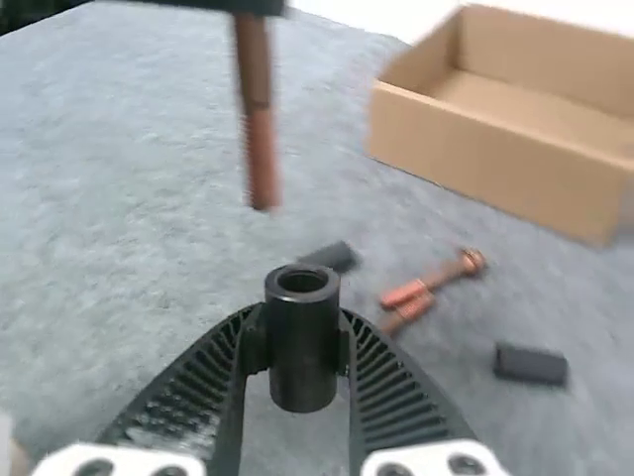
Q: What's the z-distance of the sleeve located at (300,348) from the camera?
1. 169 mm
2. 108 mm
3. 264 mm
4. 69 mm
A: 2
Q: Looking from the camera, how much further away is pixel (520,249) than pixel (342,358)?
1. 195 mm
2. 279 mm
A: 1
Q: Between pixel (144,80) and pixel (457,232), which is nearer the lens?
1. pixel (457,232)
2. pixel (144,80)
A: 1
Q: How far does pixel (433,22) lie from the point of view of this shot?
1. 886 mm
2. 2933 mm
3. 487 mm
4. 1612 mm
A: 3
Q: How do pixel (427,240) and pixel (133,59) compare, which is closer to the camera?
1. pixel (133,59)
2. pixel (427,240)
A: 2
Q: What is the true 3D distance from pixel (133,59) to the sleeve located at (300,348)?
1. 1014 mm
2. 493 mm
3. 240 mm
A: 2
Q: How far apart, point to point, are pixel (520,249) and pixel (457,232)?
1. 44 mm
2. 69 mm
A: 1
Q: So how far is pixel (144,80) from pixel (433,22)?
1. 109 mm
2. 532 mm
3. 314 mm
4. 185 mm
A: 3
